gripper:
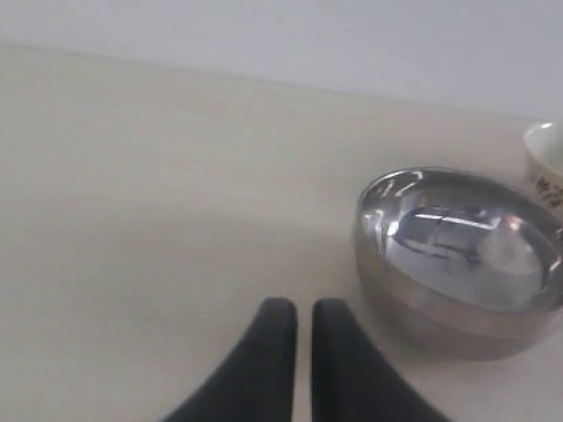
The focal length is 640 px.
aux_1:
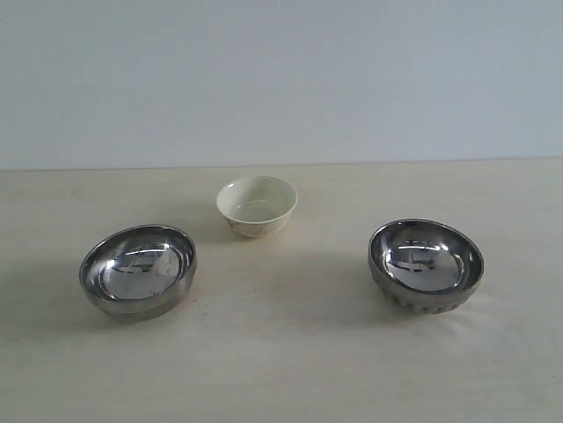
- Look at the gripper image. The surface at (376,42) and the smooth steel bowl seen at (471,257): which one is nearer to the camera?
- The smooth steel bowl seen at (471,257) is the nearer one.
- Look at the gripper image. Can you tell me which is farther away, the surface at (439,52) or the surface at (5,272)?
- The surface at (439,52) lies farther out.
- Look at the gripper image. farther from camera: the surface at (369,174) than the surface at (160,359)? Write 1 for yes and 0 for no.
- 1
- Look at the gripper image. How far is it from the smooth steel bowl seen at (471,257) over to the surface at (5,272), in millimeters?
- I'd say 290 mm.
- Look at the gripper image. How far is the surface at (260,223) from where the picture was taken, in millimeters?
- It's about 466 mm away.
